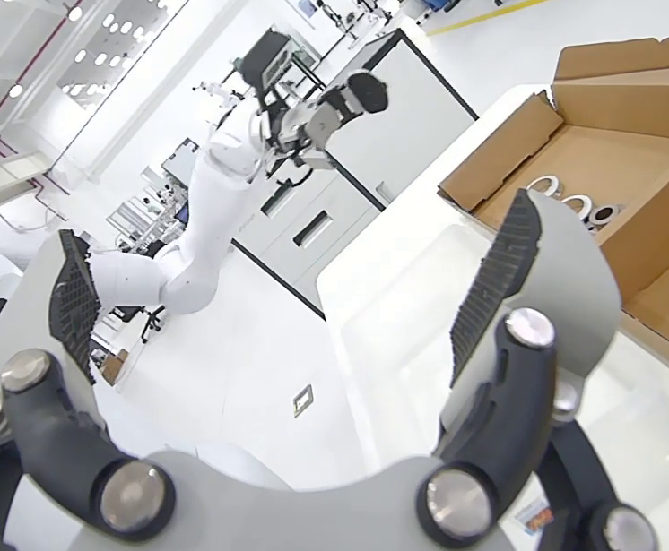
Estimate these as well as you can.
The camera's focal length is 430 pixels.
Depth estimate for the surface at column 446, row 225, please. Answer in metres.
Approx. 0.711 metres
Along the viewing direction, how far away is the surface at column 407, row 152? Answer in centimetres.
Approx. 117.0 centimetres
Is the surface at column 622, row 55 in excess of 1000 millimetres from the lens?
No
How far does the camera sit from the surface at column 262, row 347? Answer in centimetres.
Approx. 295.6 centimetres
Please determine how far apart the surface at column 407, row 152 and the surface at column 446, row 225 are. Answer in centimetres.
Approx. 52.4 centimetres
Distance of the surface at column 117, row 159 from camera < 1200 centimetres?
Yes
